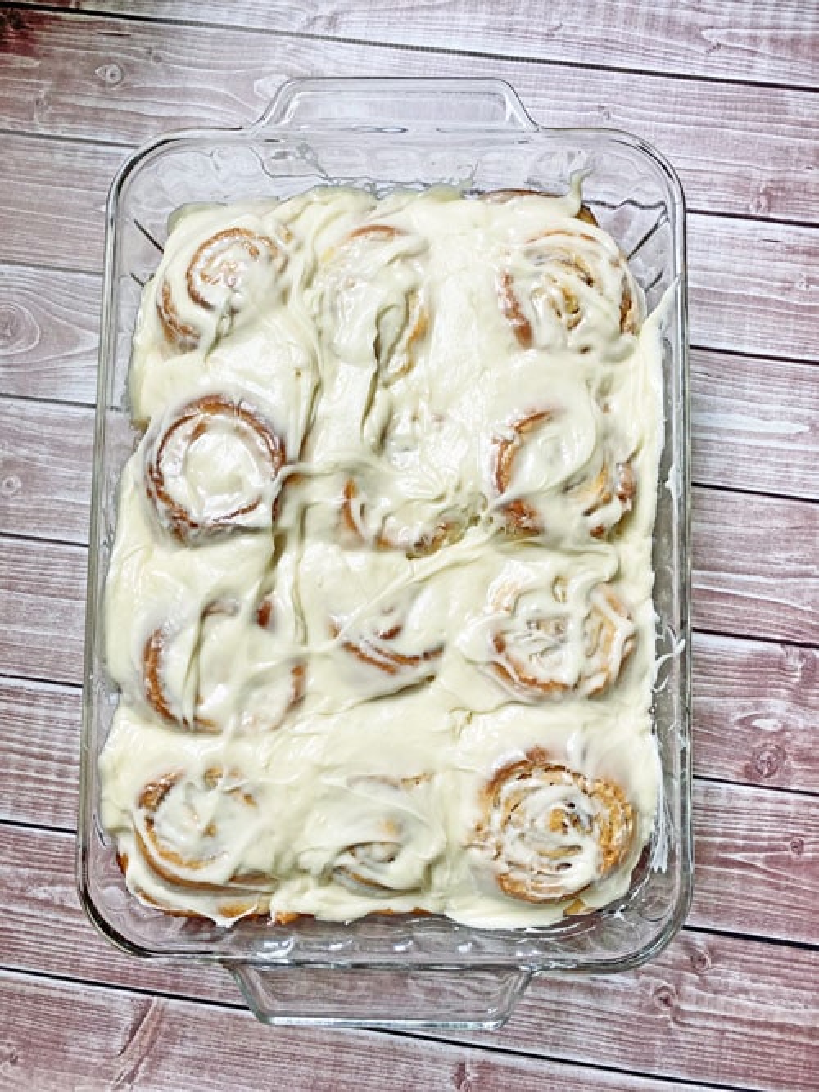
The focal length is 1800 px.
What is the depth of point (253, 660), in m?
0.70
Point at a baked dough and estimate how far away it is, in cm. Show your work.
Location: (389, 560)
Opposite edges: (362, 914), (408, 194)
Apparent size = √((408 - 362)² + (914 - 194)²) = 721 px
Physical size ≈ 28.1 cm
Distance = focal length × physical size / apparent size = 1800 × 28.1 / 721 = 70.2 cm
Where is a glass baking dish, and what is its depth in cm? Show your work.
Location: (656, 256)
Opposite edges: (393, 79), (413, 1022)
Apparent size = √((413 - 393)² + (1022 - 79)²) = 943 px
Physical size ≈ 39.1 cm
Distance = focal length × physical size / apparent size = 1800 × 39.1 / 943 = 74.6 cm
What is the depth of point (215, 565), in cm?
69.5
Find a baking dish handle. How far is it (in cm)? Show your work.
Location: (380, 996)
Opposite edges: (243, 992), (518, 999)
Apparent size = √((518 - 243)² + (999 - 992)²) = 275 px
Physical size ≈ 11.9 cm
Distance = focal length × physical size / apparent size = 1800 × 11.9 / 275 = 77.9 cm
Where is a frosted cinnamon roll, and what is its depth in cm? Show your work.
Location: (552, 829)
Opposite edges: (480, 821), (633, 837)
Apparent size = √((633 - 480)² + (837 - 821)²) = 154 px
Physical size ≈ 5.9 cm
Distance = focal length × physical size / apparent size = 1800 × 5.9 / 154 = 69.0 cm
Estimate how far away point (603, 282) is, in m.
0.71
